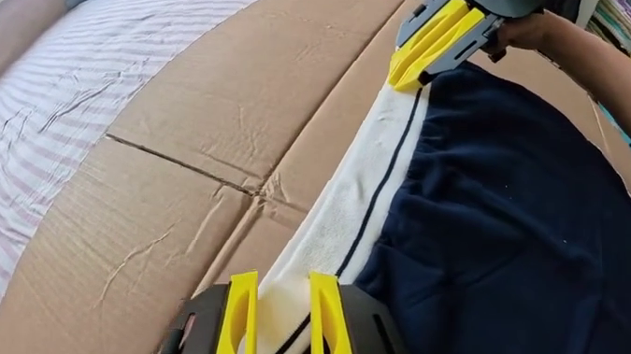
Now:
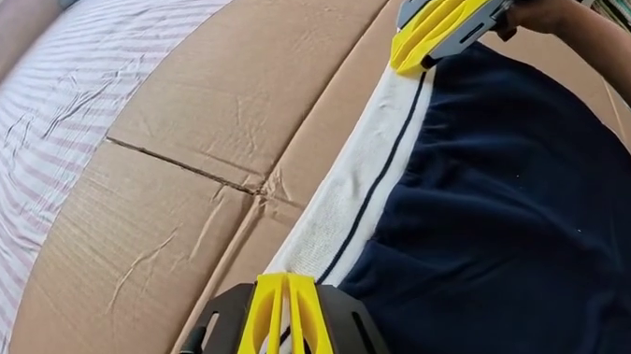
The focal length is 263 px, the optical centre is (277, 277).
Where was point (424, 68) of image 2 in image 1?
[421, 84]
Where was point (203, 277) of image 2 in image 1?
[198, 273]
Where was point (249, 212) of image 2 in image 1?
[247, 211]
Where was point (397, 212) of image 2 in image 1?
[401, 216]
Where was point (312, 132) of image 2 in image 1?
[312, 138]
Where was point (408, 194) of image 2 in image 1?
[409, 200]
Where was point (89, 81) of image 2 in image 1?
[91, 80]
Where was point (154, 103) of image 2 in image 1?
[157, 103]
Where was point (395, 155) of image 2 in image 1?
[396, 162]
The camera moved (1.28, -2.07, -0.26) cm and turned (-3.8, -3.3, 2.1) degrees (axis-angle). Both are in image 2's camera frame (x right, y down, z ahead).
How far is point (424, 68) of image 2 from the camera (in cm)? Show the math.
Match in image 1: (421, 84)
Lens distortion: too large to triangulate
Depth ~ 26.7 cm
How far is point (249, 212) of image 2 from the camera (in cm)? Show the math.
Match in image 1: (247, 211)
Lens distortion: small
With the camera's turn undone = (247, 211) rotated by (3.8, 3.3, -2.1) degrees = (259, 193)
Shift in y = 193 - 212 = -19 px
Pixels from centre = 193 - 277 = -84 px
Depth = (focal length * move down - pixels from centre * move ahead) / shift = (263 * (-2.07) - (-84) * (-0.26)) / (-19) = (-544.41 - 21.84) / (-19) = -566.25 / (-19) = 29.8 cm
